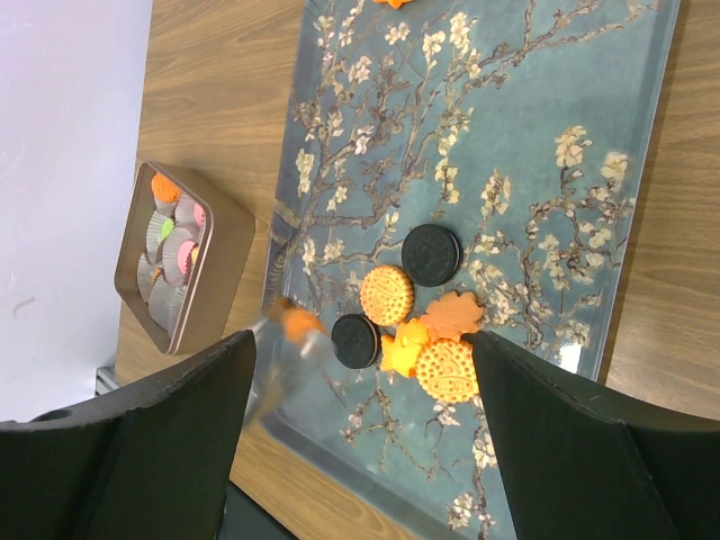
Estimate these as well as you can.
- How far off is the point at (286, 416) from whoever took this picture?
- 44 cm
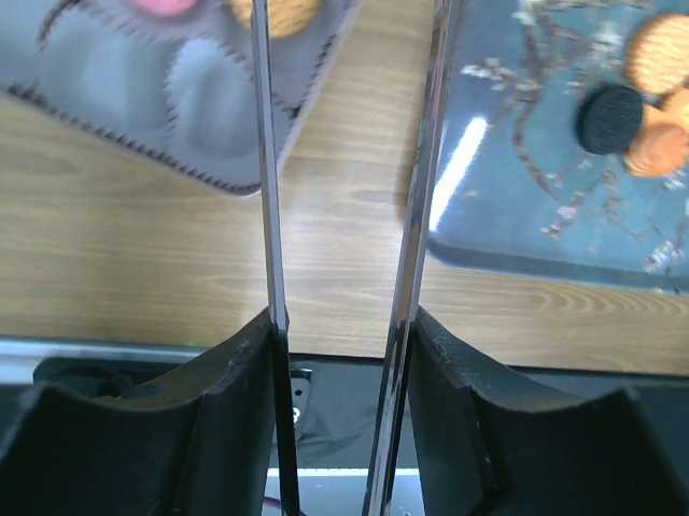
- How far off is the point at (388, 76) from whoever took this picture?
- 27 cm
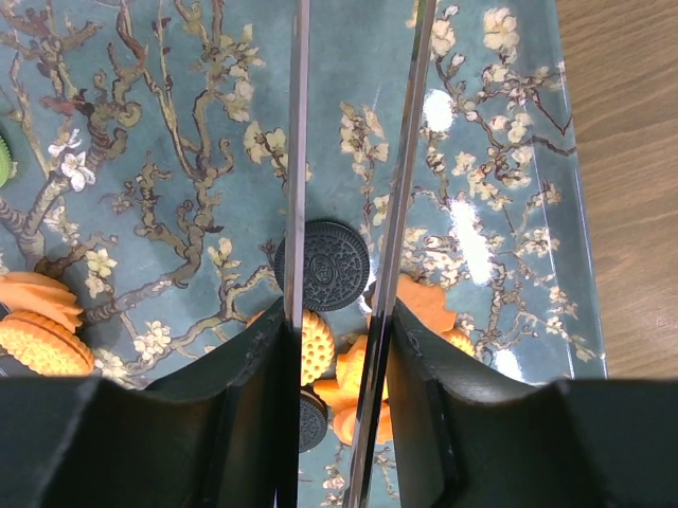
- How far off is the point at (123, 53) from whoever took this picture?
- 17 cm
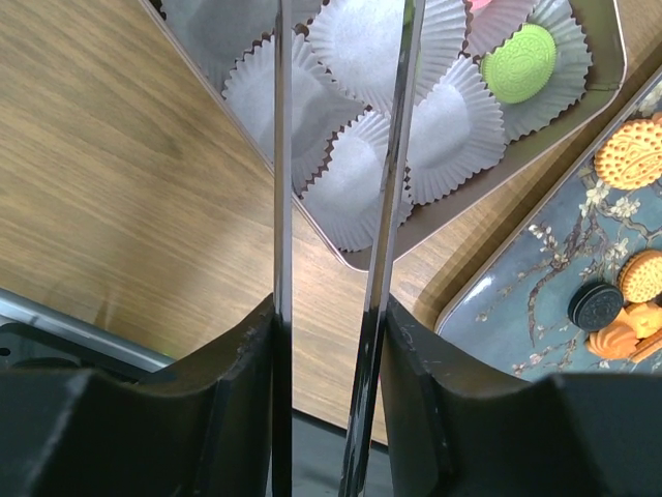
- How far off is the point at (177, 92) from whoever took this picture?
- 21 cm
